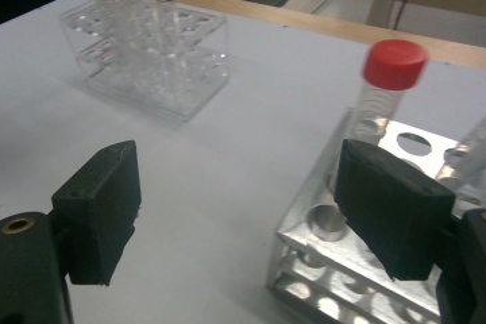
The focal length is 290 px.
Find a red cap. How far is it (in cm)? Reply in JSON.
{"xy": [397, 58], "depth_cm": 10.8}
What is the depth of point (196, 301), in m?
0.18
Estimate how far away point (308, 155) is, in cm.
25.4
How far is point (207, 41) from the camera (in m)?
0.40
